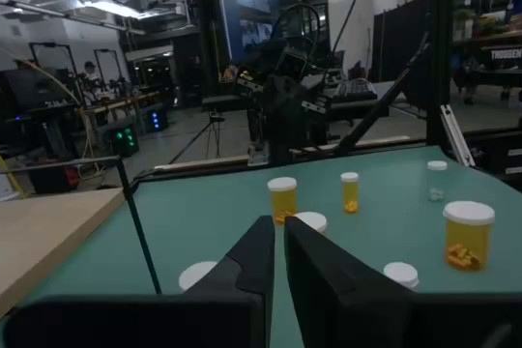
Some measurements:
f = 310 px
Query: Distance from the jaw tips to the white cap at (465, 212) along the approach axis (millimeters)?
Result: 201 millimeters.
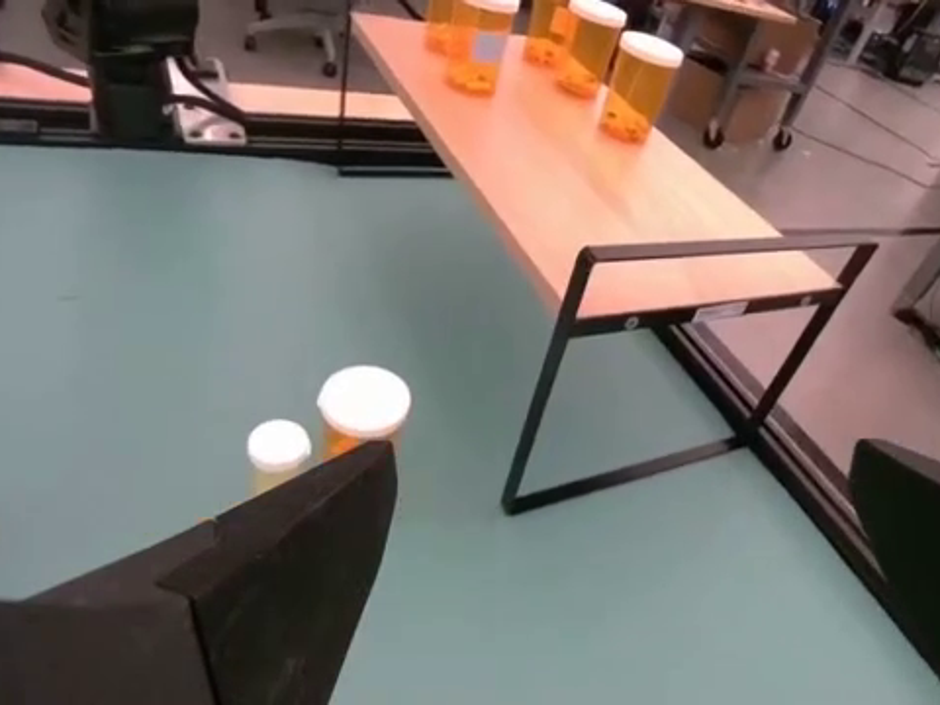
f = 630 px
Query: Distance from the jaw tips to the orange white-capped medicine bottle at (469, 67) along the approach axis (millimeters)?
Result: 406 millimeters.
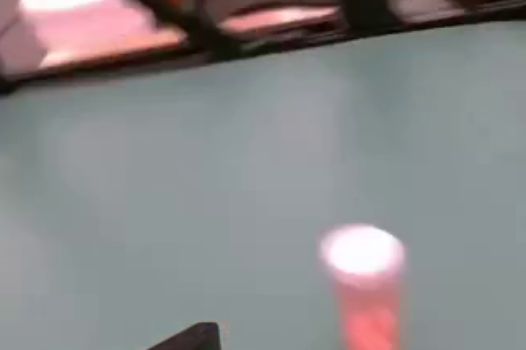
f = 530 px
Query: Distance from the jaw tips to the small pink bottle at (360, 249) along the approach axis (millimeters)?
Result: 82 millimeters.
